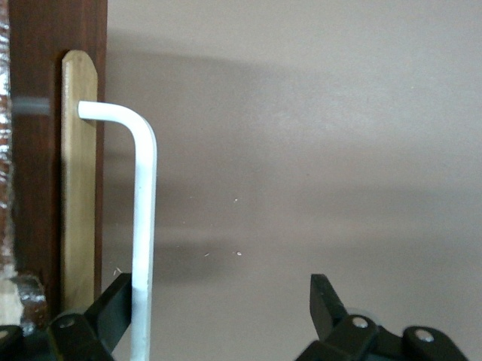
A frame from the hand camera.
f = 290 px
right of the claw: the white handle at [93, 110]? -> nope
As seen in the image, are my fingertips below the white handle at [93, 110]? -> yep
